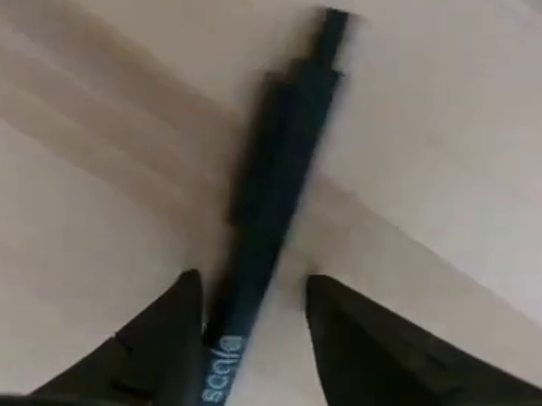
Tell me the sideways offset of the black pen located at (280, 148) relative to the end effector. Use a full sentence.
Compared with the fingertips, the black pen located at (280, 148) sits off to the side by 0.4 cm to the right.
